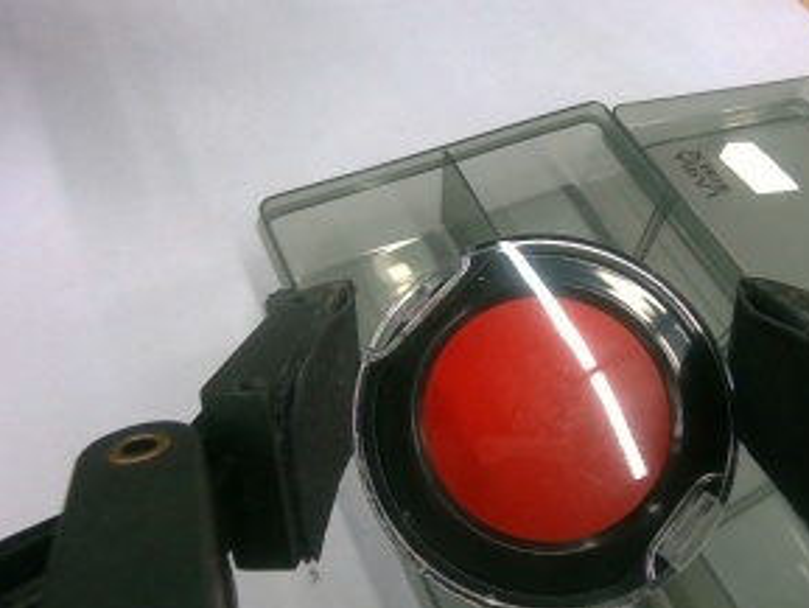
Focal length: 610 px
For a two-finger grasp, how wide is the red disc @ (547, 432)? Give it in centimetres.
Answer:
3.4 centimetres
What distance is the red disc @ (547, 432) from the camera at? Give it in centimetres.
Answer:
8.3 centimetres
